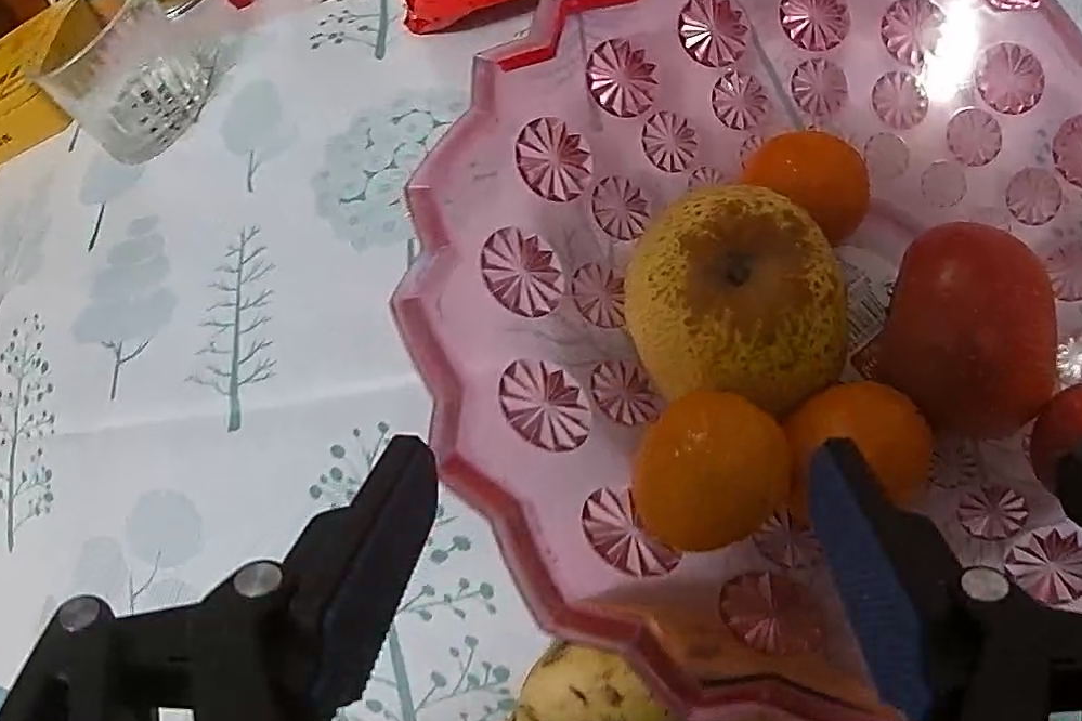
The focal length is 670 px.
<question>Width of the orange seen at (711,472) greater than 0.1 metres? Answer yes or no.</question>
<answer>no</answer>
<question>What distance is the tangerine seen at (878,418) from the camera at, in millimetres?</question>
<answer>approx. 162 millimetres</answer>
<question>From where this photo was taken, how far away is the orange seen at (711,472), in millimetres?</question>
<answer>approx. 150 millimetres</answer>
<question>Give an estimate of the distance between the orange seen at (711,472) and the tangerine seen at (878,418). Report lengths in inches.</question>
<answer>approx. 1.9 inches</answer>
